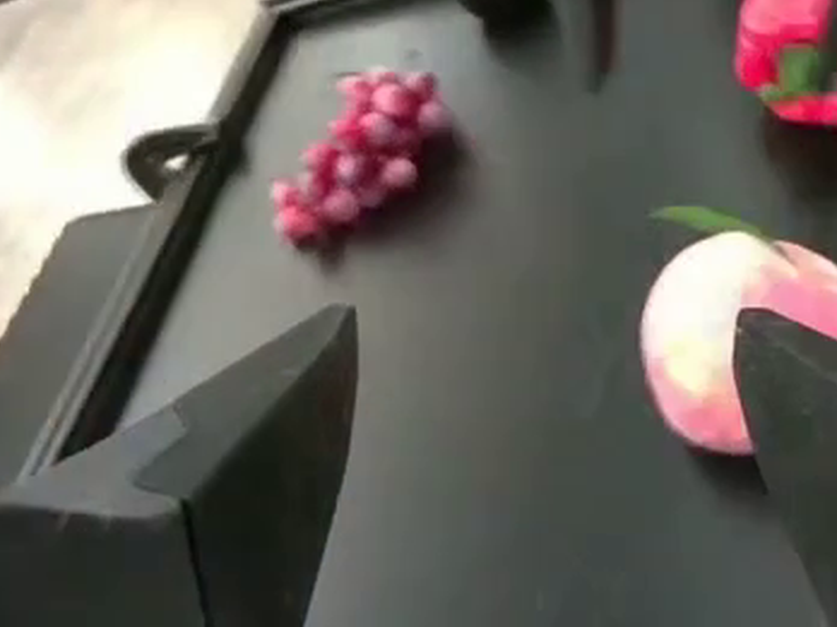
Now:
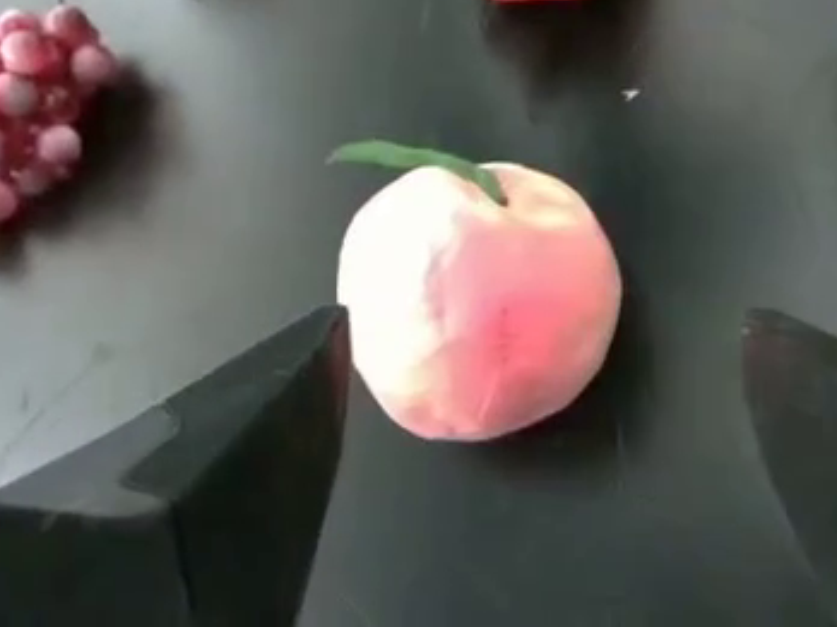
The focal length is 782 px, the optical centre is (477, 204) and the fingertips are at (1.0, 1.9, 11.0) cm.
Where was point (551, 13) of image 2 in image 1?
[821, 138]
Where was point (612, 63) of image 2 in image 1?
out of view
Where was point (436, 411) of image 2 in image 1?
[717, 414]
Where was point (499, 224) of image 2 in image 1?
[797, 281]
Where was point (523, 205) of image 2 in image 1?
[810, 273]
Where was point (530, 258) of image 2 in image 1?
[817, 312]
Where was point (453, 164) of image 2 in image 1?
[756, 233]
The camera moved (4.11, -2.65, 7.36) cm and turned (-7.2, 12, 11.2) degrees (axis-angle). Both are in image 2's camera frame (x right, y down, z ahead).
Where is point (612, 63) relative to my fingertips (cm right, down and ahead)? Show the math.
In image 1: out of view, so can't triangulate
Depth ≈ 27.0 cm
Right of the camera = (x − centre x) × depth / focal length = (612 − 477) × 27.0 / 782 = 4.7 cm
Down from the camera = (y − centre y) × depth / focal length = (63 − 204) × 27.0 / 782 = -4.9 cm
From the fingertips = (right, down, depth) − fingertips = (4.7, -4.9, 27.0) − (1.0, 1.9, 11.0) = (3.7, -6.8, 16.0) cm
Between the fingers? no
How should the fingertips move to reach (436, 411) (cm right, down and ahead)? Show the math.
In image 1: (717, 414)
Lens distortion: small
With the camera's turn undone = (717, 414) rotated by (7.2, -12, -11.2) degrees = (568, 274)
Parallax in y = 274 − 411 = -137 px
Pixels from centre = 274 − 204 = 70 px
Depth = (focal length × move down − pixels from centre × move ahead) / parallax = (782 × (-2.65) − 70 × 7.36) / (-137) = (-2072.3 − 515.2) / (-137) = -2587.5 / (-137) = 18.9 cm
Right of the camera = (x − centre x) × depth / focal length = (436 − 477) × 18.9 / 782 = -1.0 cm
Down from the camera = (y − centre y) × depth / focal length = (411 − 204) × 18.9 / 782 = 5.0 cm
From the fingertips = (right, down, depth) − fingertips = (-1.0, 5.0, 18.9) − (1.0, 1.9, 11.0) = (-2.0, 3.1, 7.9) cm
Between the fingers? no
